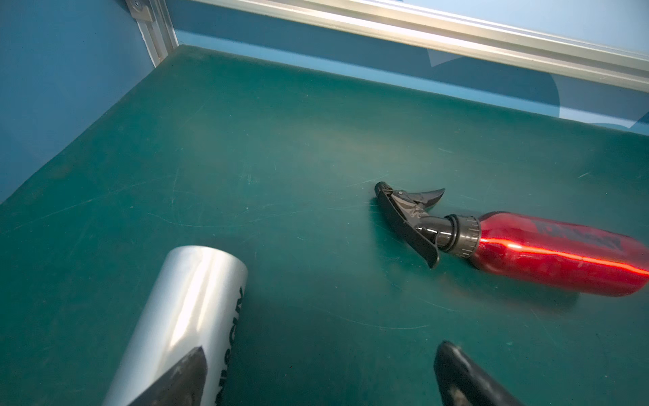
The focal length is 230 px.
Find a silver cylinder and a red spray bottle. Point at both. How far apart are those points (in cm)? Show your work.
Silver cylinder: pixel (189, 316), depth ≈ 10.7 cm
Red spray bottle: pixel (544, 253), depth ≈ 15.7 cm
Offset in the image plane ≈ 21.7 cm
Depth offset = 15.7 - 10.7 = 5.0 cm
Total distance = √(offset in the image plane² + depth offset²) = √(21.7² + 5.0²) = 22.3 cm
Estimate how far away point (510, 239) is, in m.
0.160
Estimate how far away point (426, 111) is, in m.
0.319
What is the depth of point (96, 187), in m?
0.188
